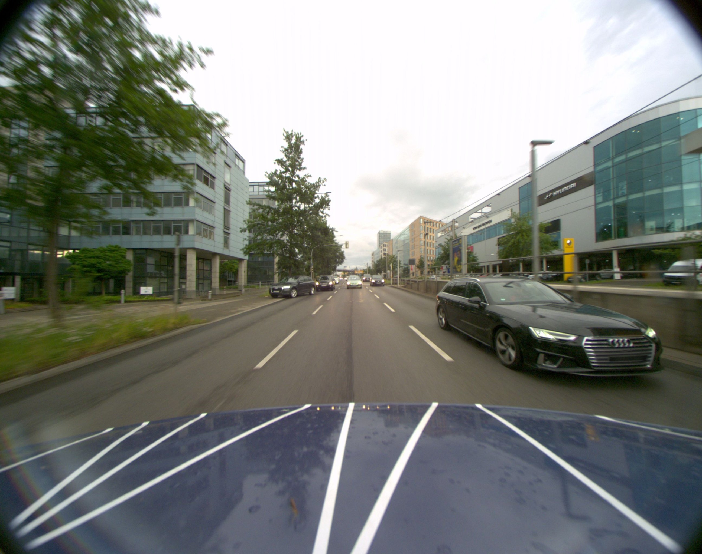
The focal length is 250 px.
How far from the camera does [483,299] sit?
635cm

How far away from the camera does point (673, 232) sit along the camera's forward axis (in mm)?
29286

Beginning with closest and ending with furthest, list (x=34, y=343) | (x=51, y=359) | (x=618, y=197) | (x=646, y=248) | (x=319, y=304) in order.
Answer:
(x=51, y=359) < (x=34, y=343) < (x=319, y=304) < (x=618, y=197) < (x=646, y=248)

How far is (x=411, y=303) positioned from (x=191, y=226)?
2880 cm

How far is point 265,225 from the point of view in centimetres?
2471

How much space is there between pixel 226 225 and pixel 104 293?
15.9 m

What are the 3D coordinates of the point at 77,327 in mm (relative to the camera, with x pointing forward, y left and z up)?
(5522, 6162, -1069)

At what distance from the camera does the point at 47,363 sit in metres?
4.26

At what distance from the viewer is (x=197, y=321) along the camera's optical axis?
948 centimetres

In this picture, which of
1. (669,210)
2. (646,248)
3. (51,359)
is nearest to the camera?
(51,359)

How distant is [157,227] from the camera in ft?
109

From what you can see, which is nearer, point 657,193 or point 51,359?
point 51,359

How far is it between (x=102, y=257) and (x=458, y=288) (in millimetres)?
34588

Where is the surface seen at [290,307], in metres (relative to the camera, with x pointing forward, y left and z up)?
(13.44, 3.36, -1.51)

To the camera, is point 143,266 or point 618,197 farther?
point 618,197

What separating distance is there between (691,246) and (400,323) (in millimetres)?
26449

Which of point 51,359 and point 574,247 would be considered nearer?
point 51,359

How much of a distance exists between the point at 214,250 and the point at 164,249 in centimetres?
544

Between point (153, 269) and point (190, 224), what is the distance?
772 centimetres

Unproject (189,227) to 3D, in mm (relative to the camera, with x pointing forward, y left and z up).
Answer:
(33237, 21924, 7024)

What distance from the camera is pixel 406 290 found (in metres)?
22.0

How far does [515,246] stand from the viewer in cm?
3579

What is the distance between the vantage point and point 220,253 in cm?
3502
